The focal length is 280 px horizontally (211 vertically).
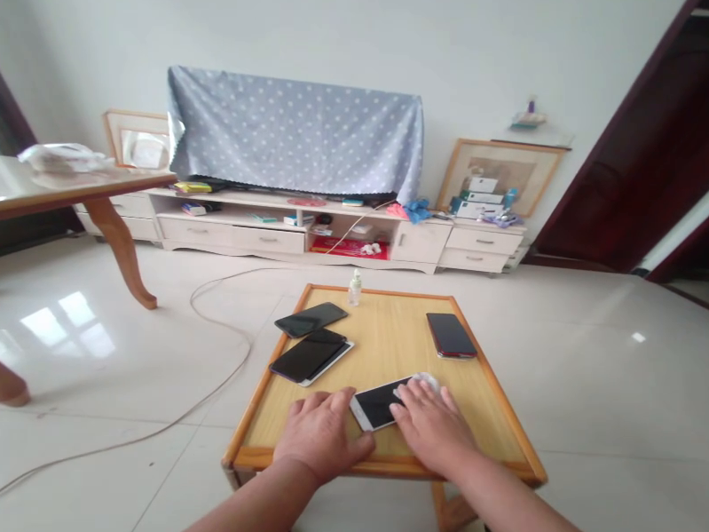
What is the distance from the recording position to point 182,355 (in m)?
1.17

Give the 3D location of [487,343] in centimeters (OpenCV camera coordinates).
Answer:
(89.8, 69.5, 183.7)

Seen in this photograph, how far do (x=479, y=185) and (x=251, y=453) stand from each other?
1923mm

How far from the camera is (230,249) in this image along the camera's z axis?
196.7cm

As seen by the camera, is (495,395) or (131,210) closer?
(495,395)

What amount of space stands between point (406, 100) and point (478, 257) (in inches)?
50.46

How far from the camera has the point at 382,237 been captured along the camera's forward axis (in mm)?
2195

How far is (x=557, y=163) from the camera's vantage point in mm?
1852

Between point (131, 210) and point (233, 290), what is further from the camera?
point (131, 210)

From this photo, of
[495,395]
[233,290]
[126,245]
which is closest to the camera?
[495,395]

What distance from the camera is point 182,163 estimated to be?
1.85 m

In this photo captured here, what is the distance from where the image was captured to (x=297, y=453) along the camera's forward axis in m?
0.33

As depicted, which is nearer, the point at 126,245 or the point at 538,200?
the point at 126,245

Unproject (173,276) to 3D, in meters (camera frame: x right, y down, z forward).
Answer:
(-1.085, 0.085, 1.758)

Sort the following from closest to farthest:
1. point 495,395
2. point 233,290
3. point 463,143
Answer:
1. point 495,395
2. point 233,290
3. point 463,143

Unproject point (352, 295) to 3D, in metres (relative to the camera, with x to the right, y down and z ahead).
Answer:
(-0.002, 0.100, 0.716)

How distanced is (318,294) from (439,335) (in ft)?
1.10

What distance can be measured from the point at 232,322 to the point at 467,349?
1098 mm

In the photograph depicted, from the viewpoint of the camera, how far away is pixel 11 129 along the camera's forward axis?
6.201ft

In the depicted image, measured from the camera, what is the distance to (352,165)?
171.2 cm

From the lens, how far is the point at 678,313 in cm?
190.1

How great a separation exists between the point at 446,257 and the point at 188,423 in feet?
5.55

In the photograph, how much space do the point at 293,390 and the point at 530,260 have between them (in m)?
2.33
